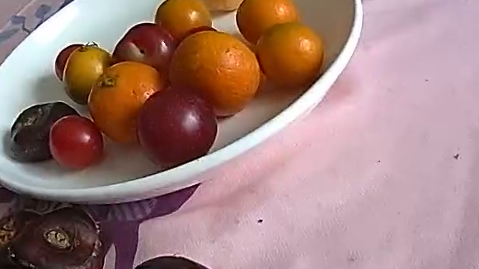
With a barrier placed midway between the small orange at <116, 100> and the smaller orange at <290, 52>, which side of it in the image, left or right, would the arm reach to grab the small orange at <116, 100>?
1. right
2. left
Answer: 2.
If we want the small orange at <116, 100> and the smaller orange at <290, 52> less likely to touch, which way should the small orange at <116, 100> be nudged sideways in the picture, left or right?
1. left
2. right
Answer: 1.
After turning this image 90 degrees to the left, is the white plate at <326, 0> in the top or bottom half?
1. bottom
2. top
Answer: 2.
